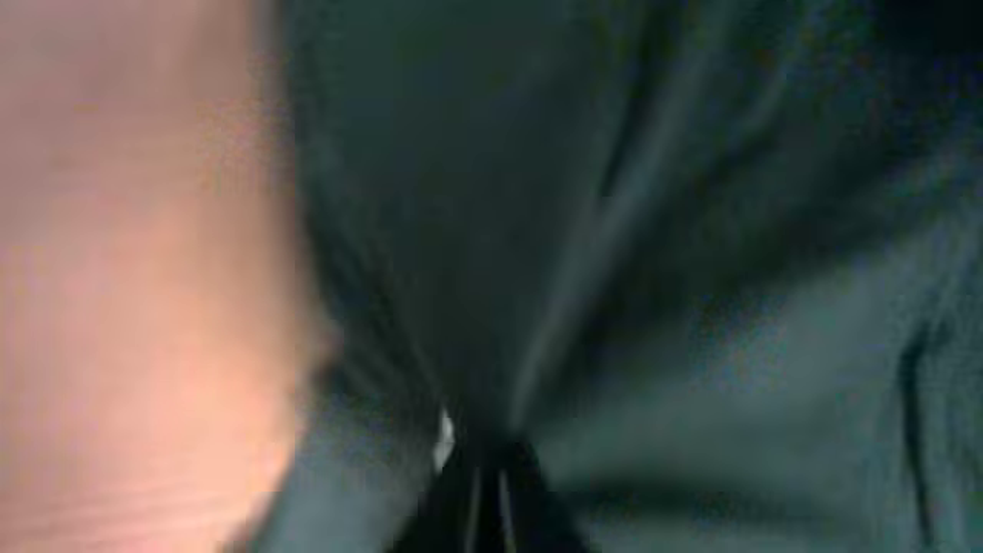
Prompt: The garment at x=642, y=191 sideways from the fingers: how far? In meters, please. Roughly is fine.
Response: Right by 0.06 m.

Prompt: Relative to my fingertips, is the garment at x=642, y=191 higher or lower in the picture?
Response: Higher.

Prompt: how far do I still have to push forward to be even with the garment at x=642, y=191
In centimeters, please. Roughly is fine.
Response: 13 cm.

